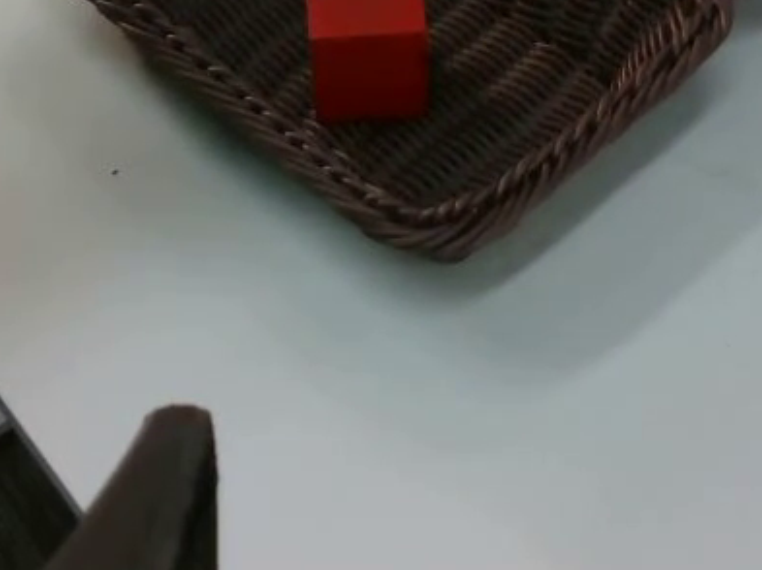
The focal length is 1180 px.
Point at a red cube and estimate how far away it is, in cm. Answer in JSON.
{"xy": [367, 4], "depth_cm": 49.0}
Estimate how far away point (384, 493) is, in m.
0.410
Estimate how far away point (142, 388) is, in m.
0.443
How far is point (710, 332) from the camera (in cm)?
44.8
